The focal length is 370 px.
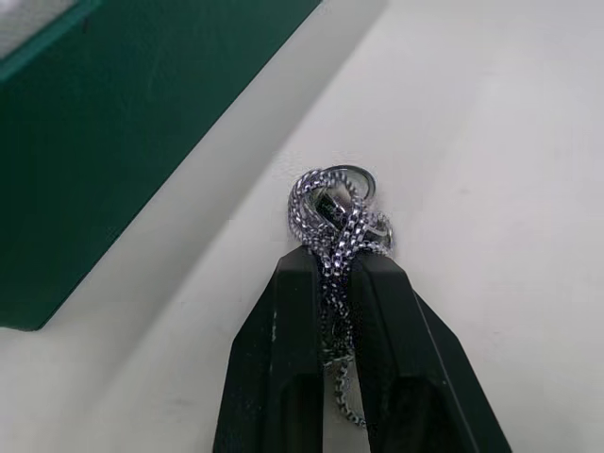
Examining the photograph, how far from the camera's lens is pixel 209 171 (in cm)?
11.9

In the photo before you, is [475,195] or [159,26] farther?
[475,195]

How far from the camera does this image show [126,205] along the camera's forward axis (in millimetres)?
103

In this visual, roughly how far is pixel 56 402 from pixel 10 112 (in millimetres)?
66

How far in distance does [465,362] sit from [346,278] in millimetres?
34

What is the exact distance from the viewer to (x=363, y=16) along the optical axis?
155 mm

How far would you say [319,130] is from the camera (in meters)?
0.13

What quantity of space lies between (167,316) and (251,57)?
0.299 feet

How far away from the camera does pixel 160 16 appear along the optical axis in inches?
3.20

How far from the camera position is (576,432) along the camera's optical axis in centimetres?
8.4

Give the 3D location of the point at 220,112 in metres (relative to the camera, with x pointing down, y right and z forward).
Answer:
(-0.039, -0.028, 0.127)

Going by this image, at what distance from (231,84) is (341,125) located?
40mm

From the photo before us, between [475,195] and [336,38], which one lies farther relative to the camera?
[336,38]

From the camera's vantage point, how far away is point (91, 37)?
6.9 centimetres

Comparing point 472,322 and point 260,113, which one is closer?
point 472,322

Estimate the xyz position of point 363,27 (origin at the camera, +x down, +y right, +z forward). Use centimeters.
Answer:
(-8.2, 2.6, 15.2)

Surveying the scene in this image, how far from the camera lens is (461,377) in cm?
6.0
